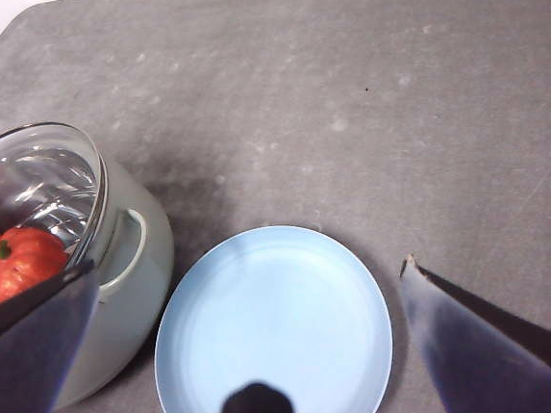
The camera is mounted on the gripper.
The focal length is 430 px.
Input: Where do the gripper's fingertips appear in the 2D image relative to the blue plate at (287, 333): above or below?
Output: above
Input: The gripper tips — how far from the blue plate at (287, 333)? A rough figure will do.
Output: ~4 cm
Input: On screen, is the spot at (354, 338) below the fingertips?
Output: yes
